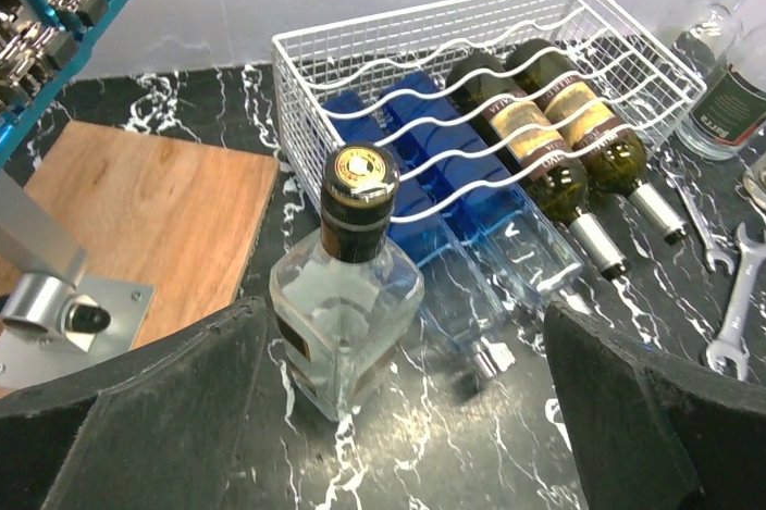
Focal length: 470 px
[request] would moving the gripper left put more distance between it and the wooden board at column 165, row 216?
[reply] no
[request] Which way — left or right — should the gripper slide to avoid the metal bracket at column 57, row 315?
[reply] right
